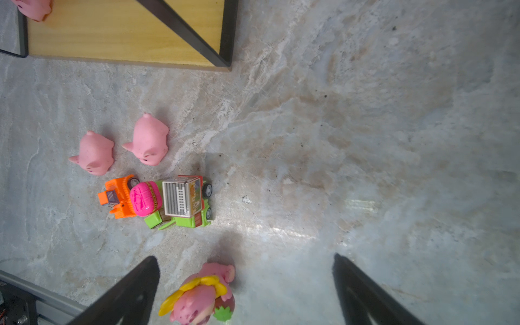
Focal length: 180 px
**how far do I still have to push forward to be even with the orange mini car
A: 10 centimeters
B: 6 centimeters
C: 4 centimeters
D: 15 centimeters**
A

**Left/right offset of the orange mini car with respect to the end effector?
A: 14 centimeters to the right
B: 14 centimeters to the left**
B

